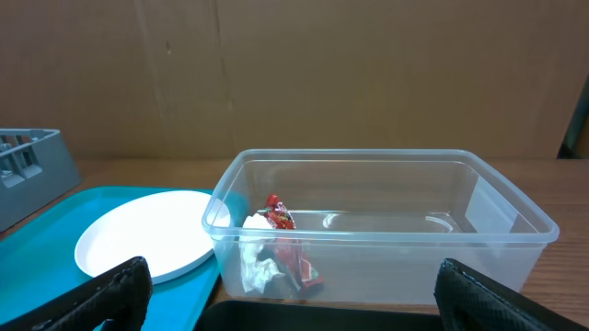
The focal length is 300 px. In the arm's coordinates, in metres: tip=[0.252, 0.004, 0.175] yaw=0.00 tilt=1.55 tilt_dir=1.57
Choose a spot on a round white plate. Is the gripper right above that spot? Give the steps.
Round white plate: at (150, 229)
Where the gripper would land: below the image
Error right in the image ≈ -0.200 m
Error up in the image ≈ 0.261 m
Image right, in the arm's axes = (cos(yaw), sin(yaw)) = (cos(0.00), sin(0.00)) = (1.000, 0.000)
Image up, in the arm's axes = (-sin(yaw), cos(yaw)) = (0.000, 1.000)
Move = error right × image right + error up × image up = -0.200 × (1.000, 0.000) + 0.261 × (0.000, 1.000) = (-0.200, 0.261) m
New position = tip + move = (0.252, 0.004) + (-0.200, 0.261) = (0.052, 0.265) m
Distance to move = √((-0.200)² + 0.261²) = 0.329 m
Lined up (within 0.02 m)? 0.329 ≥ 0.02, so no
